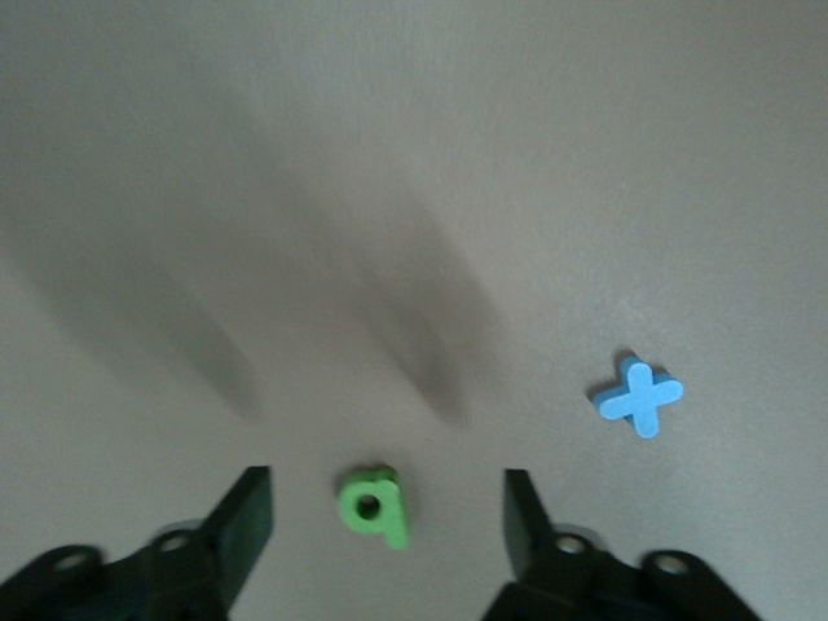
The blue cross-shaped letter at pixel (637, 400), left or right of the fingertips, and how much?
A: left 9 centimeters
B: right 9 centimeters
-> B: right 9 centimeters
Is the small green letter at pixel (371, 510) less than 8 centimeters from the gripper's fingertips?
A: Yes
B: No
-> A: Yes
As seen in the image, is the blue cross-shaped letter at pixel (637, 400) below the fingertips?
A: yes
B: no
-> B: no
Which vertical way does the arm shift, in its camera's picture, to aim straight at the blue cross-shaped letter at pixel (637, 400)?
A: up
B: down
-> A: up
